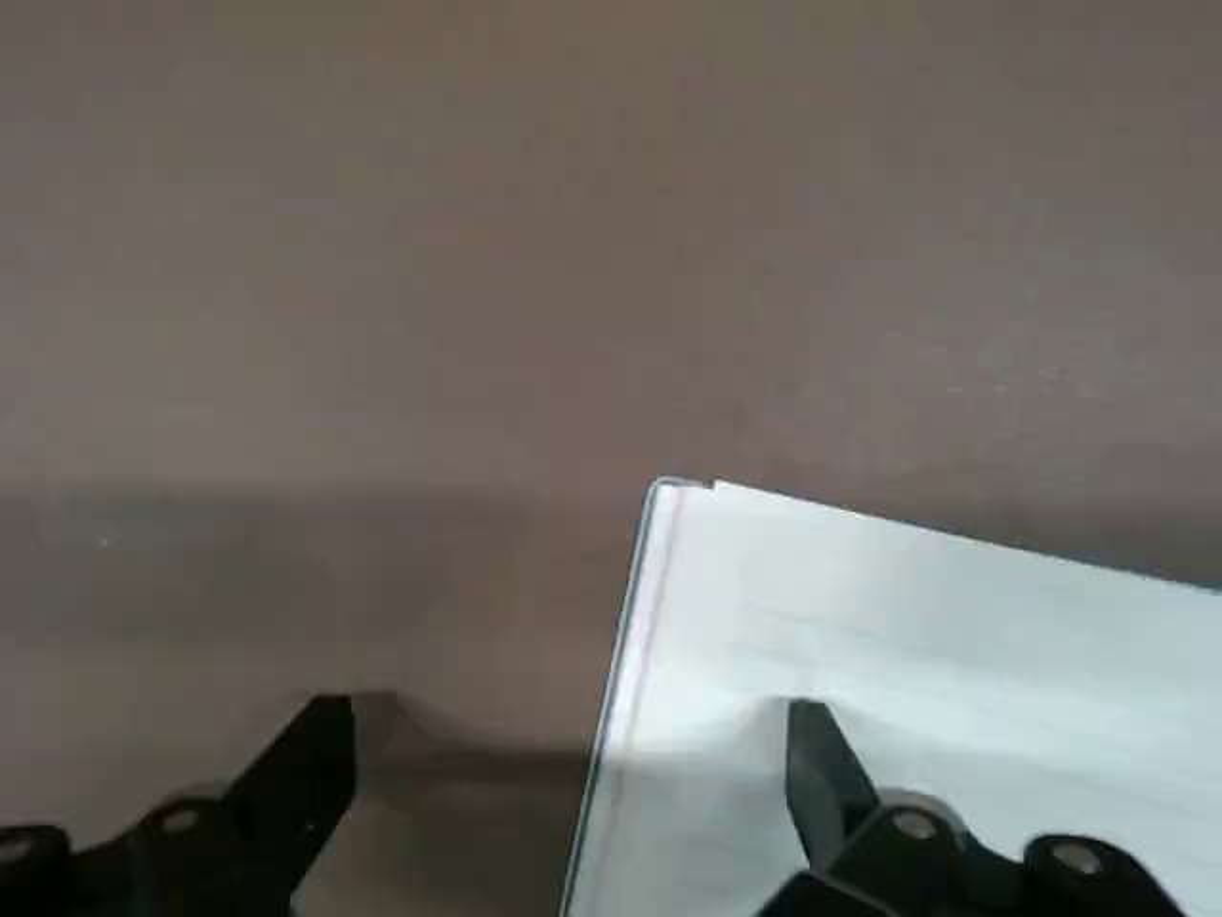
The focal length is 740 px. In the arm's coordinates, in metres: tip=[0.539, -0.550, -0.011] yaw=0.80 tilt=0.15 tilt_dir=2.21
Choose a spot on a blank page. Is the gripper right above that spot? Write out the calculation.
Blank page: pixel (1041, 692)
Where the gripper would land: (575, 709)
Gap right in the picture ~ 0.089 m
Gap up in the picture ~ 0.007 m
Picture right, in the arm's axes = (cos(yaw), sin(yaw)) = (cos(0.80), sin(0.80)) = (0.697, 0.717)
Picture up, in the arm's axes = (-sin(yaw), cos(yaw)) = (-0.717, 0.697)
Move = gap right * picture right + gap up * picture up = 0.089 * (0.697, 0.717) + 0.007 * (-0.717, 0.697) = (0.057, 0.069) m
Goal = tip + move = (0.539, -0.550) + (0.057, 0.069) = (0.596, -0.481) m
Length of the move = sqrt(0.057**2 + 0.069**2) = 0.089 m
Lined up (within 0.02 m)? 0.089 >= 0.02, so no
